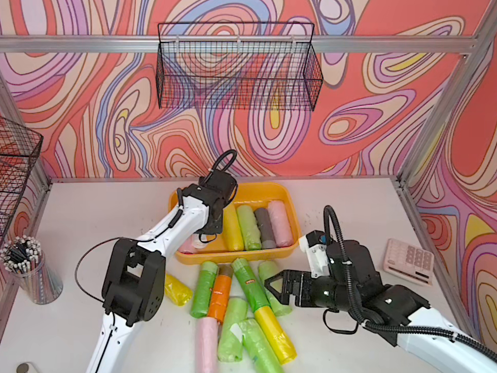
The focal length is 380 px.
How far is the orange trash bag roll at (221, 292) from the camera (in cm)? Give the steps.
Real size ≈ 14.5 cm
Edges: (215, 319), (227, 264)
Size in the image = √((227 - 215)² + (319 - 264)²) = 56 px
Depth = focal length × real size / size in the image = 380 × 14.5 / 56 = 98.4 cm
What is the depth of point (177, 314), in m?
0.92
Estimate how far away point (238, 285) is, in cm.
97.1
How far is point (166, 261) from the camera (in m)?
0.62
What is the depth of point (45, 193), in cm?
123.5
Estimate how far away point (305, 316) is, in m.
0.93
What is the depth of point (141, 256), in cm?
64.6
